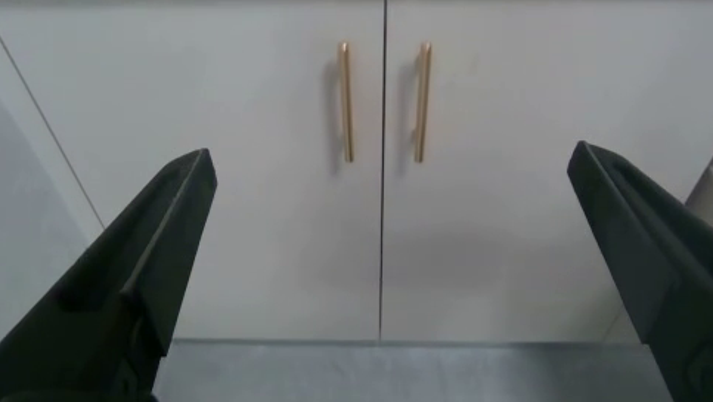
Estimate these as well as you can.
Q: From the camera's viewpoint, is the spot at pixel x=254, y=58 closer in than the spot at pixel x=232, y=396? (yes/no)
A: Yes.
Q: How far is the spot at pixel x=456, y=235 from me, looking through this camera? Roughly is fine.
A: Approx. 712 mm.
Q: What depth would a depth sensor at the camera report for the spot at pixel x=499, y=377? Roughly is fine.
A: Approx. 998 mm.
